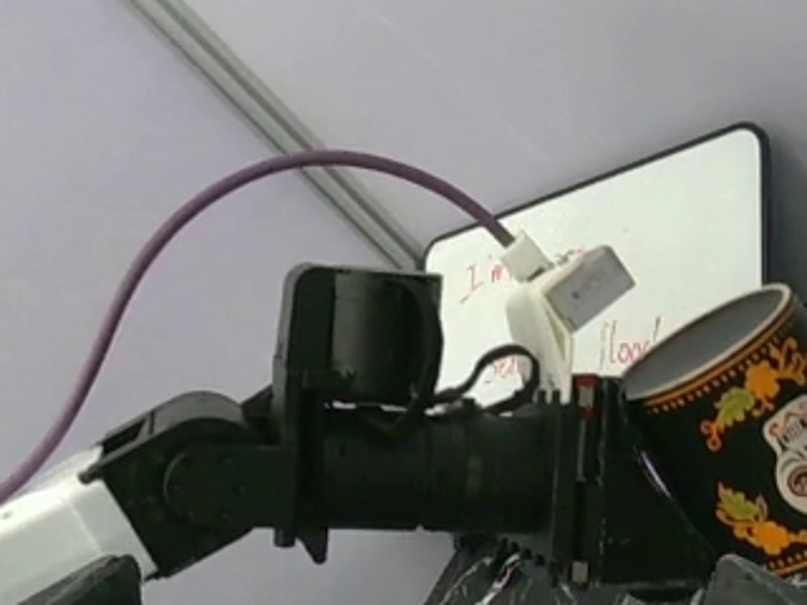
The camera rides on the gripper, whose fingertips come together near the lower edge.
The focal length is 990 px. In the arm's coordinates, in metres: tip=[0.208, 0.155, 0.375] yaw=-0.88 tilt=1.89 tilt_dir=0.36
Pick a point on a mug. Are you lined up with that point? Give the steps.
Mug: pixel (762, 447)
Spot straight below the gripper: below the image
Gap right in the image ≈ 0.040 m
Gap up in the image ≈ 0.281 m
Image right, in the arm's axes = (cos(yaw), sin(yaw)) = (cos(-0.88), sin(-0.88)) = (0.637, -0.771)
Image up, in the arm's axes = (-sin(yaw), cos(yaw)) = (0.771, 0.637)
Move = gap right * image right + gap up * image up = 0.040 * (0.637, -0.771) + 0.281 * (0.771, 0.637) = (0.242, 0.148) m
Goal = tip + move = (0.208, 0.155) + (0.242, 0.148) = (0.450, 0.303) m
Distance to move = sqrt(0.242^2 + 0.148^2) = 0.284 m
Lined up (within 0.02 m)? 0.284 >= 0.02, so no
